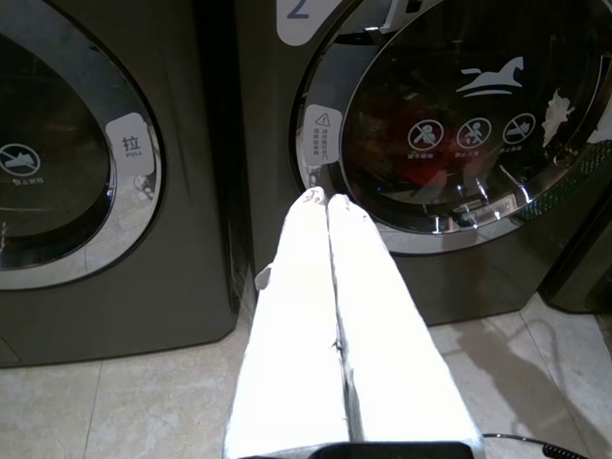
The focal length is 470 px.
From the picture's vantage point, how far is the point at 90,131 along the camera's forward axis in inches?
24.79

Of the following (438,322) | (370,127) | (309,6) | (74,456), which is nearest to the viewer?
(309,6)

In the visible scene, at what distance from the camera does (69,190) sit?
693mm

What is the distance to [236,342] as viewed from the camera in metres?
1.085

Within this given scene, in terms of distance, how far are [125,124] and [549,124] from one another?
63.5 cm

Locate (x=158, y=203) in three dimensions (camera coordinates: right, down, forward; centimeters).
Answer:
(-23.6, -4.1, 74.5)

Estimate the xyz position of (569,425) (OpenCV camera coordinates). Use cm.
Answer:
(54.3, 40.5, 98.8)

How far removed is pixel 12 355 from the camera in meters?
0.965

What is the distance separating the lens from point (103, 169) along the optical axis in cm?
68.0

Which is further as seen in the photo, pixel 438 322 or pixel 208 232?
pixel 438 322

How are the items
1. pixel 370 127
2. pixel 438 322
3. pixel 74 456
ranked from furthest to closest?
pixel 438 322 → pixel 74 456 → pixel 370 127

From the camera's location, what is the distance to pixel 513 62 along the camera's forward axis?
0.664 meters

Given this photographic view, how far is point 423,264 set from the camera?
0.945m

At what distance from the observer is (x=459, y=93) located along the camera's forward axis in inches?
26.87

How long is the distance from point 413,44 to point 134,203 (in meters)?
0.462

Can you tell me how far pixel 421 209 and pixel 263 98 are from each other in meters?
0.365

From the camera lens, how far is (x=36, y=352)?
0.973 meters

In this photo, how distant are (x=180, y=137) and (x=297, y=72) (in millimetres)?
194

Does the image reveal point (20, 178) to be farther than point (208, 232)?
No

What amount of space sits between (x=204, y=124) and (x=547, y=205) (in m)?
0.628

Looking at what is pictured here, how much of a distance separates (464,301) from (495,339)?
13.9cm

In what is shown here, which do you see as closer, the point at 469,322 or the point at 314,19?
the point at 314,19

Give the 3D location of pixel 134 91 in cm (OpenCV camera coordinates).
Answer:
(-22.1, -17.7, 60.1)
